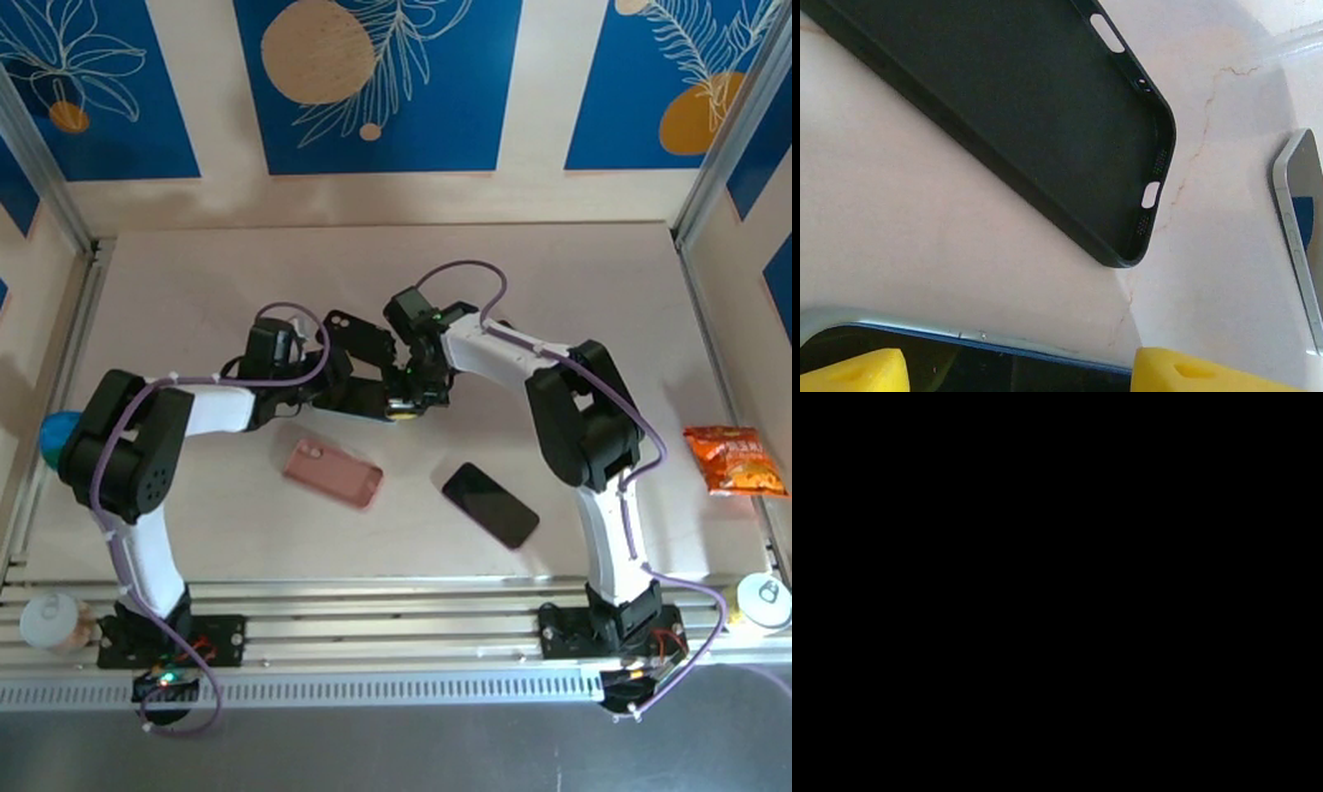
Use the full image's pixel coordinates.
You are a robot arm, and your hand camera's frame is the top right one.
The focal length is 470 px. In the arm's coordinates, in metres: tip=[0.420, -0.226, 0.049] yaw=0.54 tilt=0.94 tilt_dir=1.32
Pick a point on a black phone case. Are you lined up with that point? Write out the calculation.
Black phone case: pixel (987, 42)
Where the gripper would land if lowered straight down: (940, 356)
Gap right in the image ~ 0.015 m
Gap up in the image ~ 0.085 m
Image right, in the arm's axes = (cos(yaw), sin(yaw)) = (cos(0.54), sin(0.54)) = (0.858, 0.514)
Image up, in the arm's axes = (-sin(yaw), cos(yaw)) = (-0.514, 0.858)
Move = gap right * image right + gap up * image up = 0.015 * (0.858, 0.514) + 0.085 * (-0.514, 0.858) = (-0.031, 0.081) m
Target = tip + move = (0.420, -0.226) + (-0.031, 0.081) = (0.389, -0.145) m
Length of the move = sqrt((-0.031)**2 + 0.081**2) = 0.087 m
Lined up (within 0.02 m)? 0.087 >= 0.02, so no
